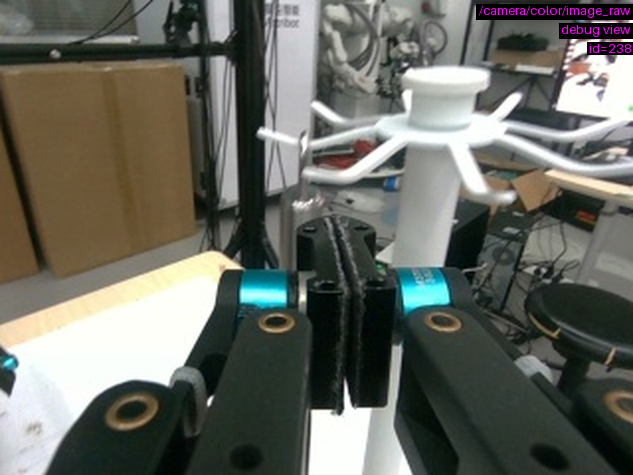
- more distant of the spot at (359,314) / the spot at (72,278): spot at (72,278)
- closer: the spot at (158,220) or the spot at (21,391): spot at (21,391)
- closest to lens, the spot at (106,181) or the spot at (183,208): spot at (106,181)
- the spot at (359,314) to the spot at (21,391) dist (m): 0.64
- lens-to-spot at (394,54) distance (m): 3.10
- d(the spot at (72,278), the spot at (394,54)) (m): 2.55
